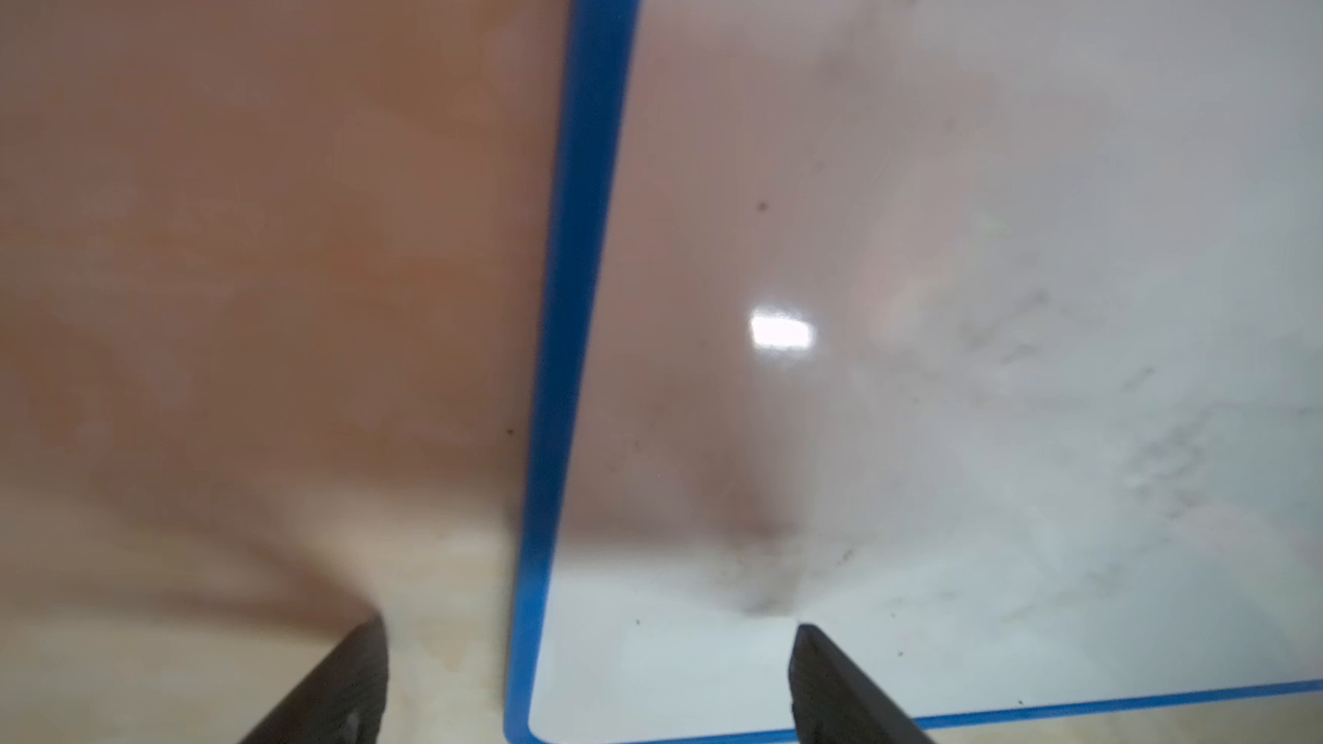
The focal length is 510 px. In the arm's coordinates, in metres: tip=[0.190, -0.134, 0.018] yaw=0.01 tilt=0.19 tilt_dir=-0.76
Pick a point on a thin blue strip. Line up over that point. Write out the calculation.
Thin blue strip: pixel (581, 168)
Spot straight below the gripper: (587, 616)
Offset right in the picture ≈ 0.001 m
Offset up in the picture ≈ 0.080 m
Picture right, in the arm's axes = (cos(yaw), sin(yaw)) = (cos(0.01), sin(0.01)) = (1.000, 0.010)
Picture up, in the arm's axes = (-sin(yaw), cos(yaw)) = (-0.010, 1.000)
Move = offset right * picture right + offset up * picture up = 0.001 * (1.000, 0.010) + 0.080 * (-0.010, 1.000) = (0.000, 0.080) m
New position = tip + move = (0.190, -0.134) + (0.000, 0.080) = (0.190, -0.054) m
Distance to move = sqrt(0.000^2 + 0.080^2) = 0.080 m
Lined up already (within 0.02 m)? 0.080 >= 0.02, so no
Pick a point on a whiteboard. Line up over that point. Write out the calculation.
Whiteboard: pixel (935, 409)
Spot straight below the gripper: (587, 616)
Offset right in the picture ≈ 0.055 m
Offset up in the picture ≈ 0.044 m
Picture right, in the arm's axes = (cos(yaw), sin(yaw)) = (cos(0.01), sin(0.01)) = (1.000, 0.010)
Picture up, in the arm's axes = (-sin(yaw), cos(yaw)) = (-0.010, 1.000)
Move = offset right * picture right + offset up * picture up = 0.055 * (1.000, 0.010) + 0.044 * (-0.010, 1.000) = (0.055, 0.045) m
New position = tip + move = (0.190, -0.134) + (0.055, 0.045) = (0.245, -0.089) m
Distance to move = sqrt(0.055^2 + 0.045^2) = 0.071 m
Lined up already (within 0.02 m)? 0.071 >= 0.02, so no
